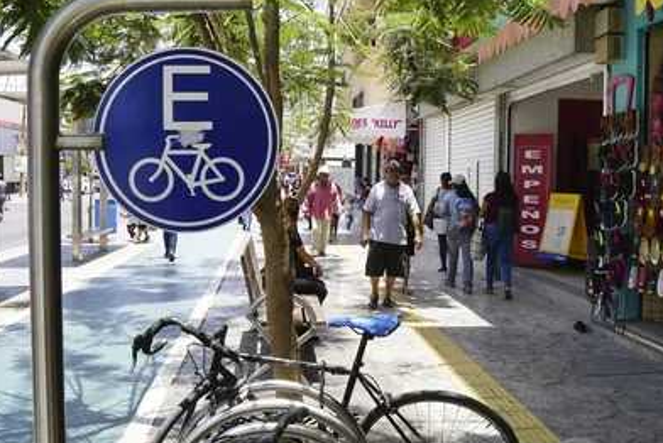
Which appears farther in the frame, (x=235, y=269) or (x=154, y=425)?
(x=235, y=269)

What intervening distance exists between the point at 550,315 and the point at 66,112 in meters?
6.34

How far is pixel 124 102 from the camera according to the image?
1.91 metres

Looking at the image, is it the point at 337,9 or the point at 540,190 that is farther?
the point at 540,190

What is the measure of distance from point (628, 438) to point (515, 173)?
26.3 ft

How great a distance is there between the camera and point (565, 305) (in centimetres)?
1007

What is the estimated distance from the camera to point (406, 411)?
4.16 meters

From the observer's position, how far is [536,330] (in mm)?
8718

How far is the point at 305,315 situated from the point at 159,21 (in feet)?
9.62

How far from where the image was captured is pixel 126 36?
16.2 feet

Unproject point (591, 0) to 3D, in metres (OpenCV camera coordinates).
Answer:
(2.62, -2.22, 7.70)

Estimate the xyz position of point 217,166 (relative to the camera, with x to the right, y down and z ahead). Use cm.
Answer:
(-28, -14, 192)

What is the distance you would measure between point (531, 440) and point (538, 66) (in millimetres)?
6622

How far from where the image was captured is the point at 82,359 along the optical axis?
7222 mm

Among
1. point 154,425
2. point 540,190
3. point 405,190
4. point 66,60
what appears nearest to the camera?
point 66,60

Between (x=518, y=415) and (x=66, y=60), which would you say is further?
(x=518, y=415)

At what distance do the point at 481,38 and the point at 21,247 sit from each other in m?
15.2

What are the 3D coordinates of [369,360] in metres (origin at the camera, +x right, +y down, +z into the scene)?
(0.36, 1.33, 7.32)

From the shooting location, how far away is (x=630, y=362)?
7.24 meters

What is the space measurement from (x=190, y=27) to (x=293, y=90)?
178 cm

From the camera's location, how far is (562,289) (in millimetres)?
10280

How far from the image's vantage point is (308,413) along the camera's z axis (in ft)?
10.2

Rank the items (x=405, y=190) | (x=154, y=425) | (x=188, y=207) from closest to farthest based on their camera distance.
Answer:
1. (x=188, y=207)
2. (x=154, y=425)
3. (x=405, y=190)
